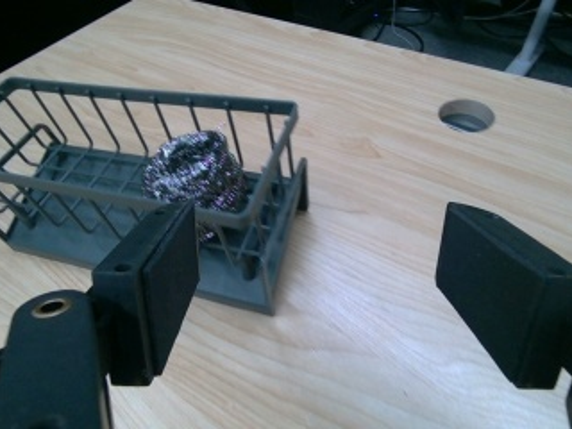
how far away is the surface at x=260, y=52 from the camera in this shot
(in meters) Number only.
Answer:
0.473
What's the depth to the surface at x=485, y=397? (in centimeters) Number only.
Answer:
21.5
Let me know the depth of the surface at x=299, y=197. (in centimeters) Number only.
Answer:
28.6
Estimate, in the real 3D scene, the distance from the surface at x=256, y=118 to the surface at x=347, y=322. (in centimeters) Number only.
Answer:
23.0
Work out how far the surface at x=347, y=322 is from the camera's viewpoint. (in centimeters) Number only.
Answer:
25.1
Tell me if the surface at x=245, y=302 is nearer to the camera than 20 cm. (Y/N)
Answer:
N.
